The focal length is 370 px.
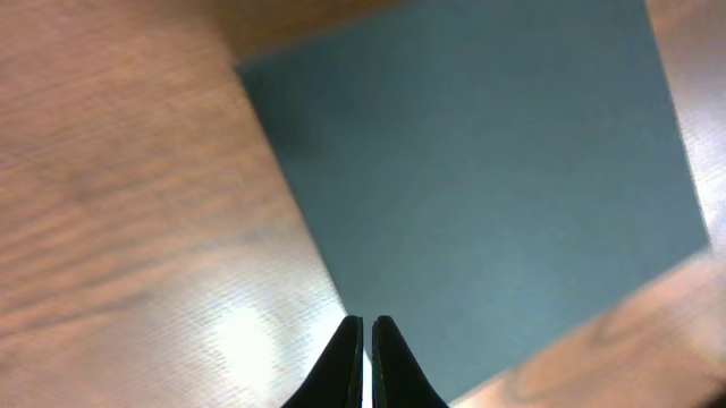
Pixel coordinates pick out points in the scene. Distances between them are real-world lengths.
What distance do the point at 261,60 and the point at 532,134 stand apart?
13.0 centimetres

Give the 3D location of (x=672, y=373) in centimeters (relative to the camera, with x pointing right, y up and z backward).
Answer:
(30.3, -16.8, -36.2)

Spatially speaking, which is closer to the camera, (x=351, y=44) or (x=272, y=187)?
(x=351, y=44)

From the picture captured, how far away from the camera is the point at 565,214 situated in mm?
192

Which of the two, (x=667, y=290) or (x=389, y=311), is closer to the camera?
(x=389, y=311)

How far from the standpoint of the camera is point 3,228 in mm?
205

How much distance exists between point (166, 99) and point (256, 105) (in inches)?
3.99

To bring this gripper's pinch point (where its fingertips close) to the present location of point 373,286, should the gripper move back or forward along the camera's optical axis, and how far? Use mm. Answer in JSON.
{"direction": "forward", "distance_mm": 77}

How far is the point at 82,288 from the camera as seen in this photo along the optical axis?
8.62 inches

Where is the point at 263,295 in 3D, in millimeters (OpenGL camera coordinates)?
(-69, -61, -247)

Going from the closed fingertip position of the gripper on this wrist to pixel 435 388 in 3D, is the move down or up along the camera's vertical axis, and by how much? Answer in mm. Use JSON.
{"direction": "down", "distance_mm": 61}

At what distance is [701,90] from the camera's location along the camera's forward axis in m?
0.315

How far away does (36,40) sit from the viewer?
195 millimetres

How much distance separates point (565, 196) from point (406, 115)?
9.6 cm

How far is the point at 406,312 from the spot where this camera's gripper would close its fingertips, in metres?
0.087

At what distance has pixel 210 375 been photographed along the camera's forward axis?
0.247m

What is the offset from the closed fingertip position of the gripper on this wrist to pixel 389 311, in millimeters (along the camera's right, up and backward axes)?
(12, -17, -81)

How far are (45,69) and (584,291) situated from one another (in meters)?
0.319

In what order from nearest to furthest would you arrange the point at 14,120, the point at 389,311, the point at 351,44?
the point at 351,44 < the point at 389,311 < the point at 14,120

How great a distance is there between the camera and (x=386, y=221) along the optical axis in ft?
0.554

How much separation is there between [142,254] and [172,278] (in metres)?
0.023

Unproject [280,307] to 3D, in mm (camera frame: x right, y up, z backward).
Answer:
(-58, -71, -251)

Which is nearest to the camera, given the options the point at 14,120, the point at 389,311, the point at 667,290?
the point at 389,311

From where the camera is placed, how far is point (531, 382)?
31.8cm

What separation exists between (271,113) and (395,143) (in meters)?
0.054

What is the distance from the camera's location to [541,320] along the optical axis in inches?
7.78

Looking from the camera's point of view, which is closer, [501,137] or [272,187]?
[501,137]
